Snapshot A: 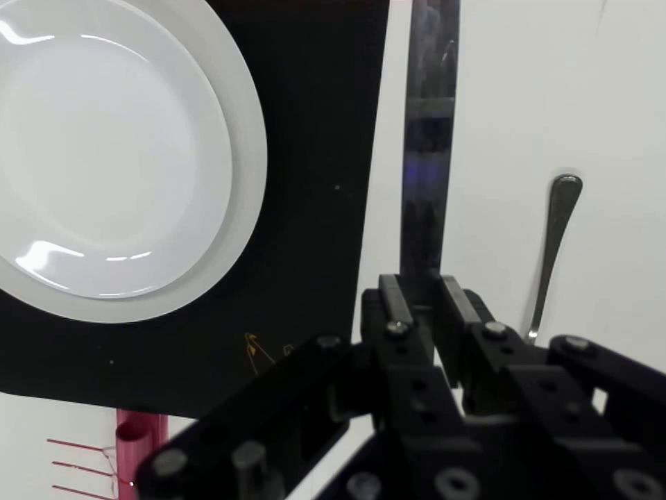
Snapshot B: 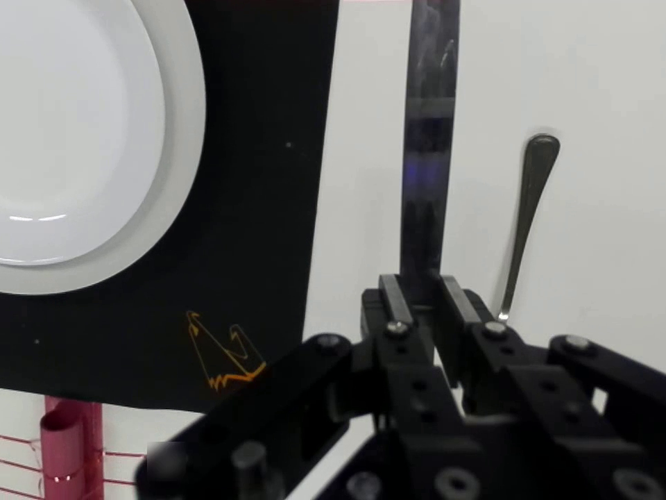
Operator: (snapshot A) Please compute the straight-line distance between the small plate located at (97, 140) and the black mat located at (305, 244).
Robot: 14.8 centimeters
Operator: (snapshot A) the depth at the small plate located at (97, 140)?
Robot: 32.2 centimeters
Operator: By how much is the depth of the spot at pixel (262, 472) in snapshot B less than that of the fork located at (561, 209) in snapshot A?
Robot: 24.7 centimeters
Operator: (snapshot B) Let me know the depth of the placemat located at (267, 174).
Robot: 30.6 centimeters
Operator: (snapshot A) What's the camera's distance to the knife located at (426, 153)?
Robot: 16.1 centimeters
